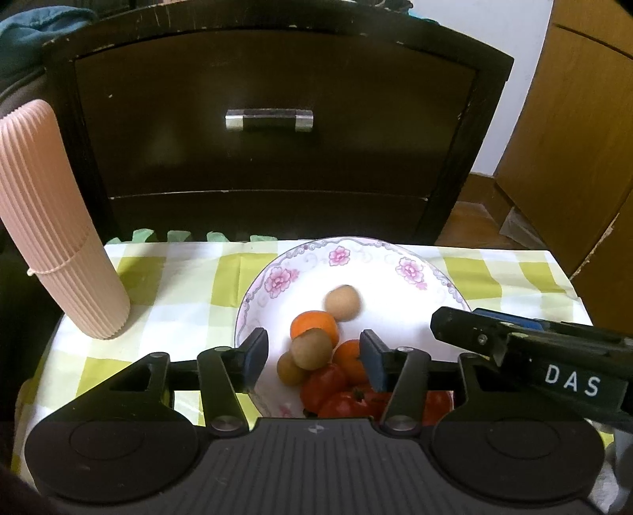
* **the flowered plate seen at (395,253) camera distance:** 25.4 cm.
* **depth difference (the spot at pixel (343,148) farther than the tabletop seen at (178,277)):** 7.2 cm.
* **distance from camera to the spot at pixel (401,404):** 6.7 cm.
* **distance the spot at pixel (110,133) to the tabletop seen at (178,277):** 20.1 cm.
